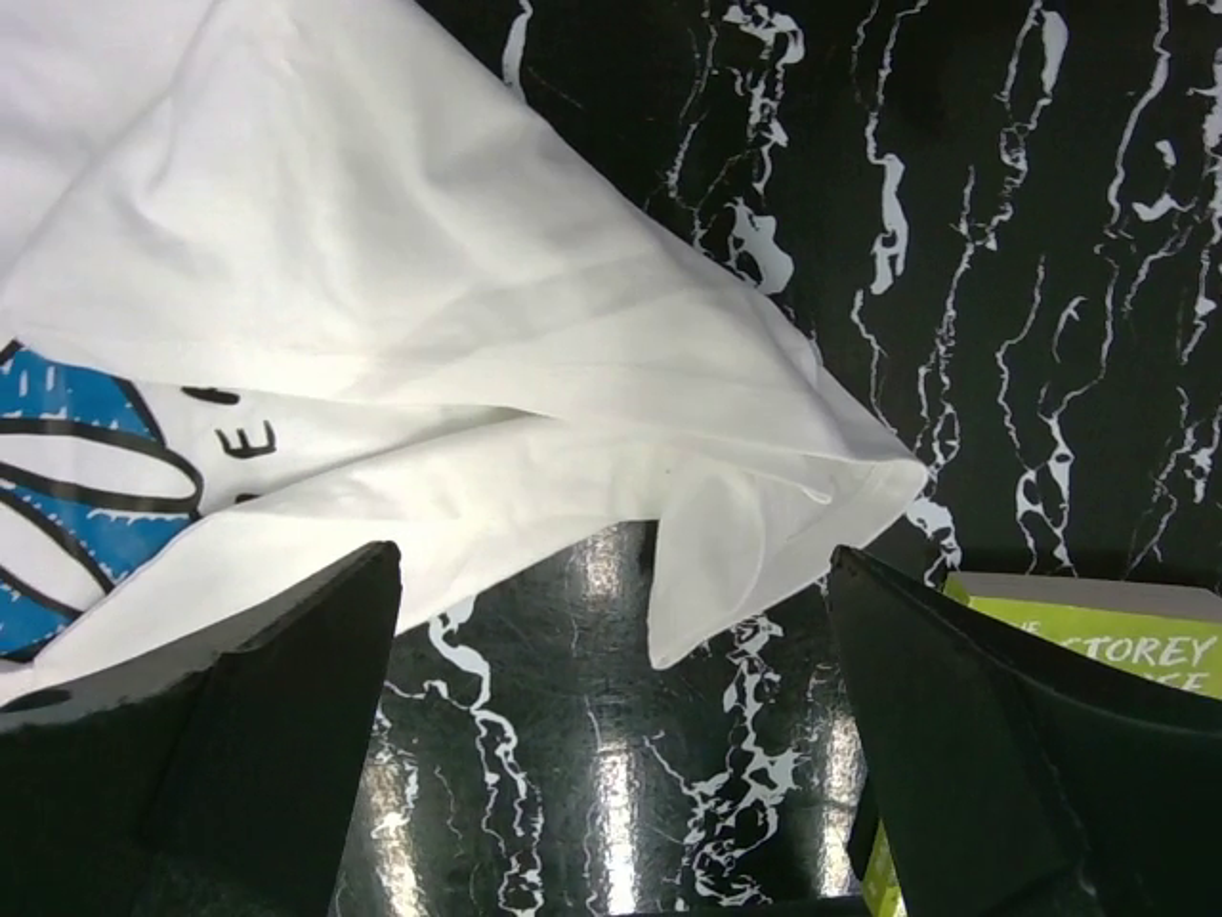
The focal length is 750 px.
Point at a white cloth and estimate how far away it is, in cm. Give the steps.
Location: (291, 205)
Endpoints: (33, 349), (810, 349)
Apparent size = 810 - 33 = 777 px
Physical size ≈ 28.8 cm
Depth = focal length * physical size / apparent size = 750 * 28.8 / 777 = 27.8 cm
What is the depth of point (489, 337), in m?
0.272
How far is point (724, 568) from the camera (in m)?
0.272
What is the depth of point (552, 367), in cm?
27.0
